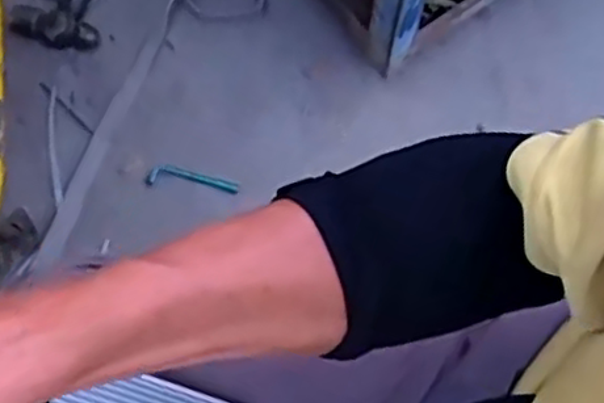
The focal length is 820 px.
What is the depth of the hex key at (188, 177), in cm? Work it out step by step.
Endpoints: (145, 176), (238, 185)
Real size ≈ 11.7 cm
Apparent size = √((238 - 145)² + (185 - 176)²) = 93 px
Depth = focal length × real size / apparent size = 820 × 11.7 / 93 = 103.2 cm
